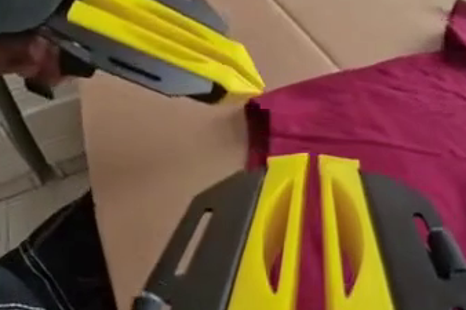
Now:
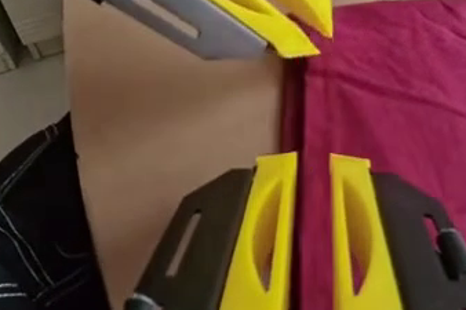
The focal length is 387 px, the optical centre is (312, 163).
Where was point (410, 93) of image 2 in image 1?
[351, 138]
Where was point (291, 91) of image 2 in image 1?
[257, 151]
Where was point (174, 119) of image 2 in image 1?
[167, 179]
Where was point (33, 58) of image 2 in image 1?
[57, 176]
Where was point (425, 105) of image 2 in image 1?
[365, 145]
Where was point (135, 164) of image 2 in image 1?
[139, 212]
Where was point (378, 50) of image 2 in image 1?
[323, 111]
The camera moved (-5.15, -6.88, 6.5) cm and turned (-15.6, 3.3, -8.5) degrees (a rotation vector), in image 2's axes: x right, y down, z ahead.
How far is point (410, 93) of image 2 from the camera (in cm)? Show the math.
In image 1: (351, 138)
Lens distortion: small
Without the rotation = (351, 138) rotated by (15.6, -3.3, 8.5) degrees = (342, 33)
Parallax in x = 342 - 410 = -68 px
Pixels from centre = 342 - 312 = 30 px
Depth = (focal length × move right - pixels from centre × move ahead) / parallax = (387 × (-5.15) - 30 × 6.5) / (-68) = (-1993.05 - 195) / (-68) = -2188.05 / (-68) = 32.2 cm
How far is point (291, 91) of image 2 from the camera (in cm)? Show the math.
In image 1: (257, 151)
Lens distortion: small
Without the rotation = (257, 151) rotated by (15.6, -3.3, 8.5) degrees = (241, 31)
Parallax in y = 31 - 91 = -60 px
Pixels from centre = 31 - 163 = -132 px
Depth = (focal length × move down - pixels from centre × move ahead) / parallax = (387 × (-6.88) - (-132) × 6.5) / (-60) = (-2662.56 - (-858)) / (-60) = -1804.56 / (-60) = 30.1 cm
